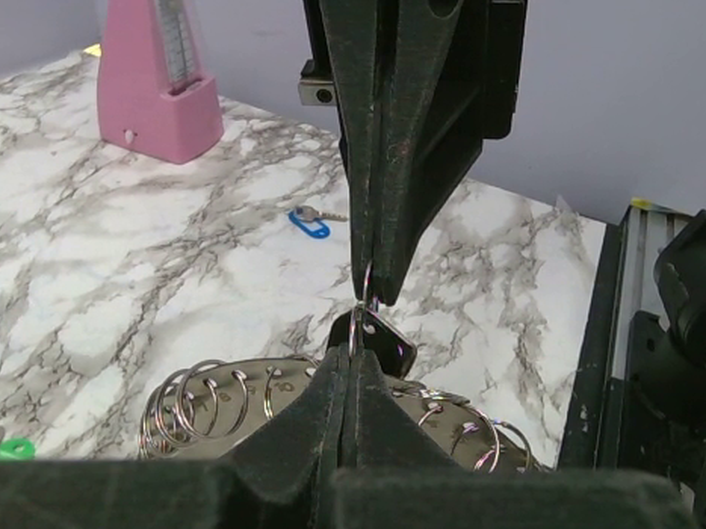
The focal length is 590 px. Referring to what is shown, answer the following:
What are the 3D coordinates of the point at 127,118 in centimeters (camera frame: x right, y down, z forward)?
(-22.8, -14.7, 61.5)

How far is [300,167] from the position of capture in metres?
0.649

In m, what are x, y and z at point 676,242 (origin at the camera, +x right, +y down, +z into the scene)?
(0.215, -0.015, 0.383)

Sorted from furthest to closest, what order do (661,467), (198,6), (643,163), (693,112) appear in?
(198,6) → (643,163) → (693,112) → (661,467)

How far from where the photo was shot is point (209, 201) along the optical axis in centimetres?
57.4

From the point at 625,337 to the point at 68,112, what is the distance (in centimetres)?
62.7

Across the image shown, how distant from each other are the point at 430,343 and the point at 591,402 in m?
0.130

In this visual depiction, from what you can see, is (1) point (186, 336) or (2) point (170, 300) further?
(2) point (170, 300)

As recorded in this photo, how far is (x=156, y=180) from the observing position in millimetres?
594

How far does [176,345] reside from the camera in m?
0.428

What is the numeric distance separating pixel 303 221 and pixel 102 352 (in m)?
0.223

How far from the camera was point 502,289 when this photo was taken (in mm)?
526

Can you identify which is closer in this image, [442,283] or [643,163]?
[442,283]

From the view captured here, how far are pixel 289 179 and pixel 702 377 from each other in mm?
420

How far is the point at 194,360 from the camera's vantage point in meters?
0.418

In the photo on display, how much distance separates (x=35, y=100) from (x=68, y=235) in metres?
0.271

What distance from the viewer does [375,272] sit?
0.532ft

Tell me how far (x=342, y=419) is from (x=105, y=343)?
0.367m

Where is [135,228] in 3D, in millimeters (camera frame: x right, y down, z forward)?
(-190, -31, 528)

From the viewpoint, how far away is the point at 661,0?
0.560 metres

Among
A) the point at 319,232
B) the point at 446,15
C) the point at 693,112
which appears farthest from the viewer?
the point at 693,112

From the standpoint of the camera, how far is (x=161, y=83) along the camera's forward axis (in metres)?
0.590

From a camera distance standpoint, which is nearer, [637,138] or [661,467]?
[661,467]
